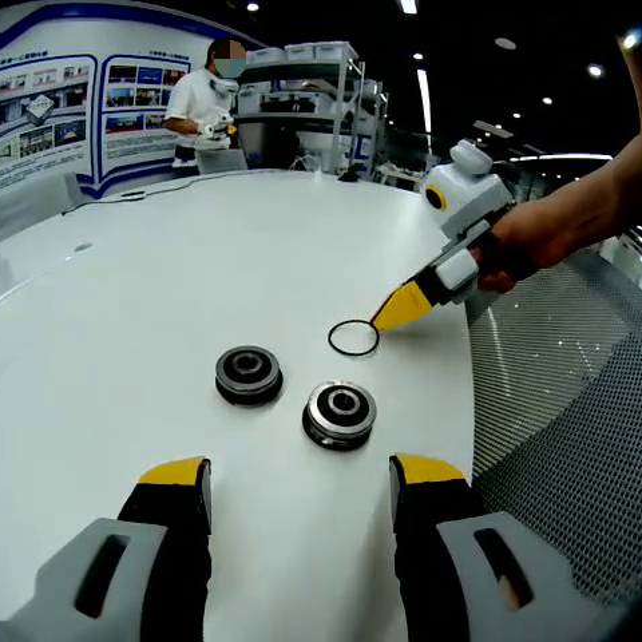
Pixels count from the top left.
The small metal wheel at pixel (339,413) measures 0.039 metres across.
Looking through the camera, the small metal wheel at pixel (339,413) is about 0.152 metres away.
